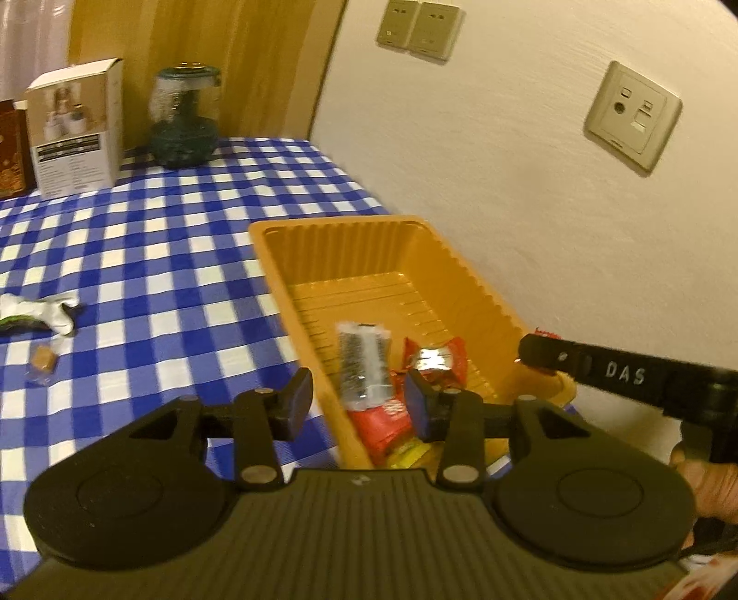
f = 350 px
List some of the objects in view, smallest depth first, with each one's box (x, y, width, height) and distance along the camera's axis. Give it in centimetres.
red snack packet: [347, 397, 67, 69], 21.8 cm
clear plastic snack packet: [337, 323, 57, 88], 26.0 cm
red snack packet: [403, 337, 65, 51], 28.3 cm
wall socket: [408, 3, 56, 57], 36.7 cm
dark green transparent jar: [149, 63, 71, 106], 40.9 cm
orange plastic basket: [249, 216, 326, 252], 41.3 cm
wall socket: [376, 0, 44, 49], 42.0 cm

